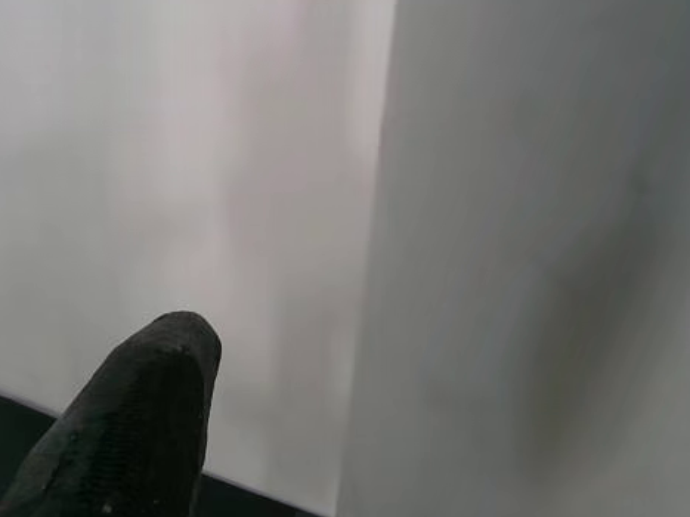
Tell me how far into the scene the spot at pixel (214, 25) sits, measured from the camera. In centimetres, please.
Roughly 32 centimetres.
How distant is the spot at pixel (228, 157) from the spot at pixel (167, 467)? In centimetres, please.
Close to 29 centimetres.
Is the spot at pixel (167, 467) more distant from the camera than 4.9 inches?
No.
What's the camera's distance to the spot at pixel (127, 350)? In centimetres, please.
It's roughly 8 centimetres from the lens.
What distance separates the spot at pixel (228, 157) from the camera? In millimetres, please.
I'd say 343 millimetres.
